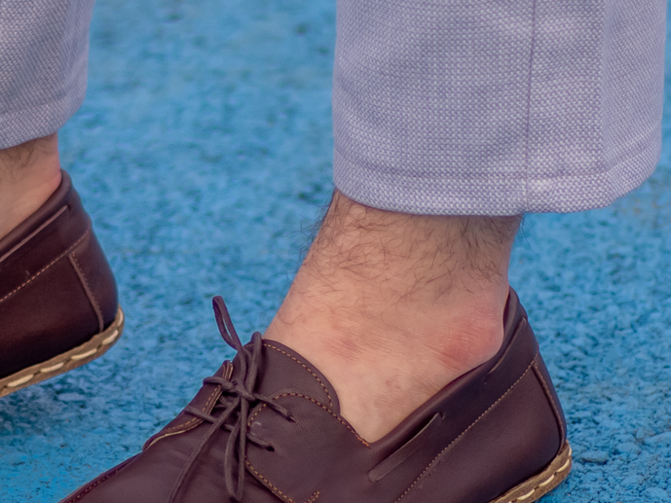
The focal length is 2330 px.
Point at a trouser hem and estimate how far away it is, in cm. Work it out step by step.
Pixel: (494, 189)
Edges: (342, 192), (654, 169)
Span in pixels = √((654 − 342)² + (192 − 169)²) = 313 px
Real span ≈ 12.3 cm
Depth = focal length × real span / span in pixels = 2330 × 12.3 / 313 = 91.6 cm
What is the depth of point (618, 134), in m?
0.917
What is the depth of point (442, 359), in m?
0.959
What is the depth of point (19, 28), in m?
1.011
